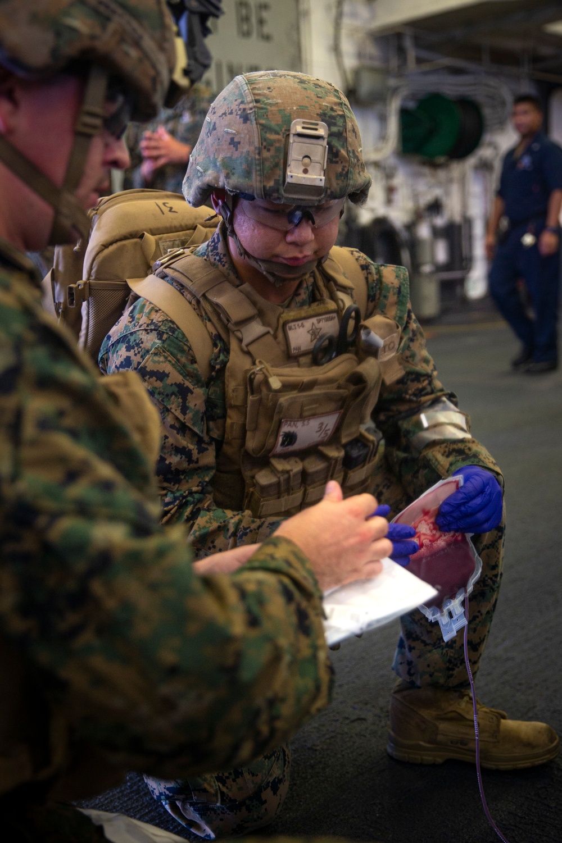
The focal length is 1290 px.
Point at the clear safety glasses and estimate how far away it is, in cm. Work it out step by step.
Location: (290, 213)
Opposite edges: (243, 212), (340, 213)
Size in the image = √((340 − 243)² + (213 − 212)²) = 97 px
True size ≈ 14.1 cm
Distance from the camera = focal length × true size ÷ size in the image = 1290 × 14.1 ÷ 97 = 187.5 cm
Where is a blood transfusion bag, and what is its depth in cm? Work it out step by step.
Location: (442, 557)
Opposite edges: (431, 488), (455, 635)
Size in the image = √((455 − 431)² + (635 − 488)²) = 149 px
True size ≈ 21.6 cm
Distance from the camera = focal length × true size ÷ size in the image = 1290 × 21.6 ÷ 149 = 187.0 cm
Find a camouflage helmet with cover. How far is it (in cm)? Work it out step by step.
Location: (277, 151)
Opposite edges: (186, 197), (353, 116)
Size in the image = √((353 − 186)² + (197 − 116)²) = 186 px
True size ≈ 26.7 cm
Distance from the camera = focal length × true size ÷ size in the image = 1290 × 26.7 ÷ 186 = 185.2 cm
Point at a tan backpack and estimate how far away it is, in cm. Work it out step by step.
Location: (124, 264)
Opposite edges: (62, 321), (186, 203)
Size in the image = √((186 − 62)² + (321 − 203)²) = 171 px
True size ≈ 28.0 cm
Distance from the camera = focal length × true size ÷ size in the image = 1290 × 28.0 ÷ 171 = 211.2 cm
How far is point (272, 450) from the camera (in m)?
1.93
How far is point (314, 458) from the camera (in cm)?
198.6
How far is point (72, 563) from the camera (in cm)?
115.7
